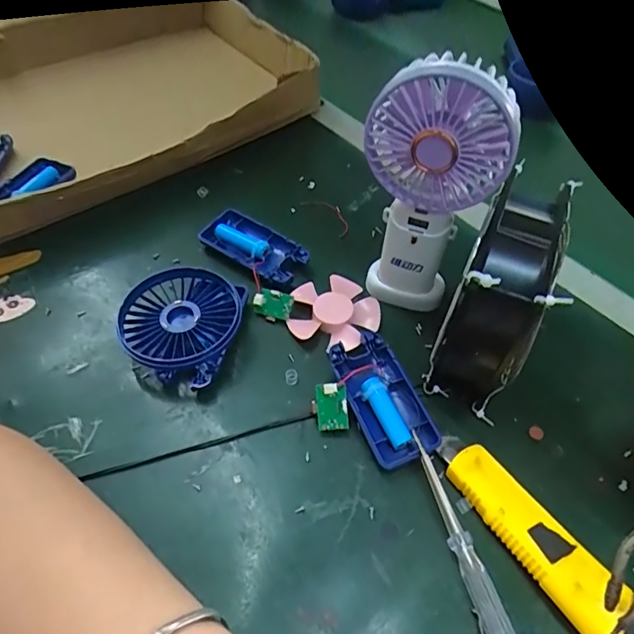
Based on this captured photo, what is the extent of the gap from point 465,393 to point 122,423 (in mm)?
236

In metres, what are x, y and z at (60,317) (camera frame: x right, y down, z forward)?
(-0.198, 0.000, 0.385)

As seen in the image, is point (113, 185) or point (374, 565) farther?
point (113, 185)

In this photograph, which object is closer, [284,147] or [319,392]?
[319,392]

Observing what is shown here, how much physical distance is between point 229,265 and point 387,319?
0.527 feet

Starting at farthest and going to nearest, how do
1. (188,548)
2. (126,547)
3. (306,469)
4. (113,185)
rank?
(113,185), (306,469), (188,548), (126,547)

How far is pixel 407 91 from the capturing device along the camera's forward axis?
0.274 m

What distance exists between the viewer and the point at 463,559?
279mm

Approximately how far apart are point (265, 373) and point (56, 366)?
0.149 metres

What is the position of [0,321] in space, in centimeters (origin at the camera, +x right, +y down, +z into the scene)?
(-24.2, 0.3, 38.2)

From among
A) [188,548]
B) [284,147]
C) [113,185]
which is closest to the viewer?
[188,548]

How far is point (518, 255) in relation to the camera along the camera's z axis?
0.304 m

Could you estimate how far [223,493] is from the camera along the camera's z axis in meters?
0.311

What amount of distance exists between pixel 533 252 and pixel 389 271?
11.1 centimetres

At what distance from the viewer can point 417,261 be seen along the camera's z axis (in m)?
0.369

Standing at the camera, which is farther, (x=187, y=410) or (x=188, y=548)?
(x=187, y=410)

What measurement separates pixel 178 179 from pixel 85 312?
6.73 inches

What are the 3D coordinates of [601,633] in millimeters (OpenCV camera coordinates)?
(144, 161, 253)

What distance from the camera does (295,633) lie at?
0.266 m

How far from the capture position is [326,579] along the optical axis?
0.283 m

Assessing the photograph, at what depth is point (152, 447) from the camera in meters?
0.325

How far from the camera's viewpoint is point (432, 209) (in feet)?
1.078

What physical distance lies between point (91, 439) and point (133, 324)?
8.4 centimetres
